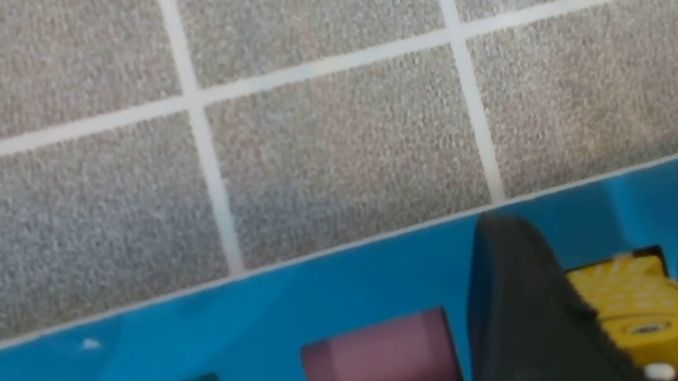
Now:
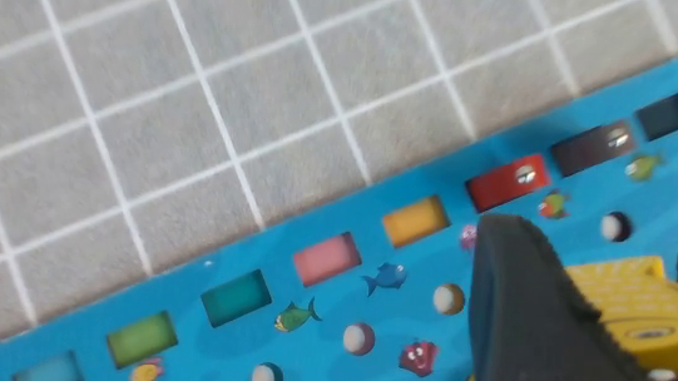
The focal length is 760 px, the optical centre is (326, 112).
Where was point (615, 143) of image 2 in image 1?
out of view
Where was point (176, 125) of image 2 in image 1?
out of view
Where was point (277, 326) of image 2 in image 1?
out of view
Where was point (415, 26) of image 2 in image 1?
out of view
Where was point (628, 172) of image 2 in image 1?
out of view
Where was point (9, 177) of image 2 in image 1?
out of view
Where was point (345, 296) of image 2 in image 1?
out of view
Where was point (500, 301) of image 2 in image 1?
on the gripper
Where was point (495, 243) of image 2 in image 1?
on the gripper
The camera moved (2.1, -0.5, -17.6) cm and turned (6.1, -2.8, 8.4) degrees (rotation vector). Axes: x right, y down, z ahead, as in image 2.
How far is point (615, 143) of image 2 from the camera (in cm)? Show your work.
In image 1: out of view, so can't triangulate
Depth: about 30.4 cm
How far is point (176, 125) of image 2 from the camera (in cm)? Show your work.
In image 1: out of view, so can't triangulate
Depth: about 30.4 cm
